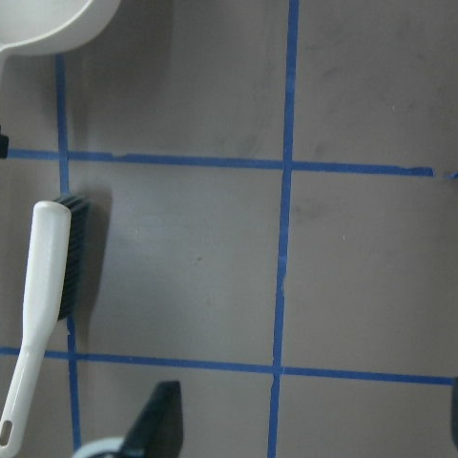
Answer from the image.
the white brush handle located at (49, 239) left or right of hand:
left
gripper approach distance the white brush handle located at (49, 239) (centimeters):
28
